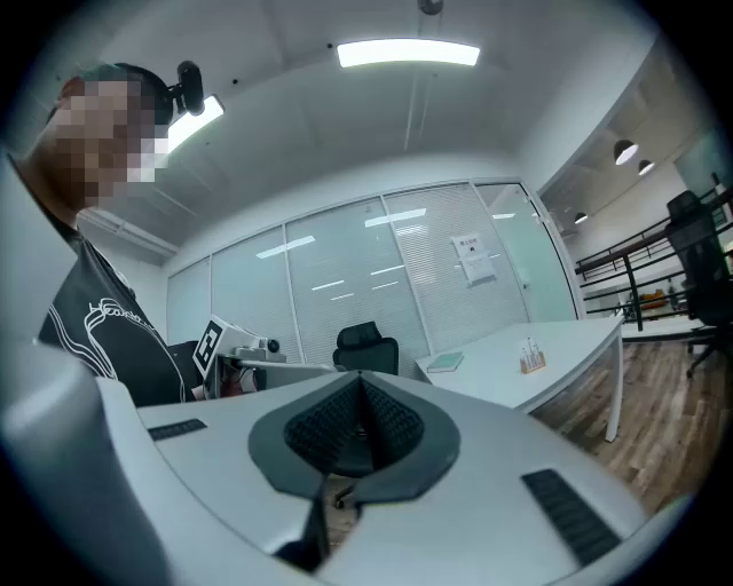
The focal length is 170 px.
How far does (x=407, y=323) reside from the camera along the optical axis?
1.441 metres

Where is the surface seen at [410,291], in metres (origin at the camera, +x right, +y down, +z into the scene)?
(0.411, 0.034, 1.495)

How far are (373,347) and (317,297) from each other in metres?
0.679

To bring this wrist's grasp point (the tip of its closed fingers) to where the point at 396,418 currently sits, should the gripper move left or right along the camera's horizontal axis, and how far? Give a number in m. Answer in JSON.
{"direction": "right", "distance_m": 0.023}

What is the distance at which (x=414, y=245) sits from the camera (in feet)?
5.197

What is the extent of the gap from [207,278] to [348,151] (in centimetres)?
238.7

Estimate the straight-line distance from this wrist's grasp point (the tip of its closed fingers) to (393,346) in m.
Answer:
1.180

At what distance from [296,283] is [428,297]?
1.232 meters

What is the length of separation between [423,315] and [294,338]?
115.9 centimetres

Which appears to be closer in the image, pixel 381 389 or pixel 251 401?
pixel 251 401

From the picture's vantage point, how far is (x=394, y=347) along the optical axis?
3.932 feet

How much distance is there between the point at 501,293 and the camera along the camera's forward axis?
1.417 meters

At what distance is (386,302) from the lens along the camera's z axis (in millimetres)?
1491

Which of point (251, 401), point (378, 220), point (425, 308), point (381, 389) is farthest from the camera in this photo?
point (378, 220)

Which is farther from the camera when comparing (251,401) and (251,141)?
(251,141)

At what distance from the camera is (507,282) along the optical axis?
143.3 cm

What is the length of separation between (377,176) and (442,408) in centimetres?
217.8

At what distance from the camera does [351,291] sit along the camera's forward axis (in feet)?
5.035

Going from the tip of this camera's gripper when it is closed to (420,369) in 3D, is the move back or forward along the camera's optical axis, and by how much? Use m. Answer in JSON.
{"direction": "forward", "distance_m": 0.976}

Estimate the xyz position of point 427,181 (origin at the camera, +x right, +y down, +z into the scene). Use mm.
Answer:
(728, -1214, 1732)

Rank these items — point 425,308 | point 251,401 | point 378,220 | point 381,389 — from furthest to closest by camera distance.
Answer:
point 378,220, point 425,308, point 381,389, point 251,401

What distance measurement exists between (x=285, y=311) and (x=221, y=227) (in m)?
1.571

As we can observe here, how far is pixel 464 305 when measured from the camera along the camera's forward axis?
1.427 metres

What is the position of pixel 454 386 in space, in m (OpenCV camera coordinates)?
(0.430, 0.474, 0.706)

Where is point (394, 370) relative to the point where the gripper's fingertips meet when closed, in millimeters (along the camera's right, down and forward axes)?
(220, 528, 1024)

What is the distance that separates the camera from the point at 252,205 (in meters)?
1.847

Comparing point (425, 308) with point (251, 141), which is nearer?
point (425, 308)
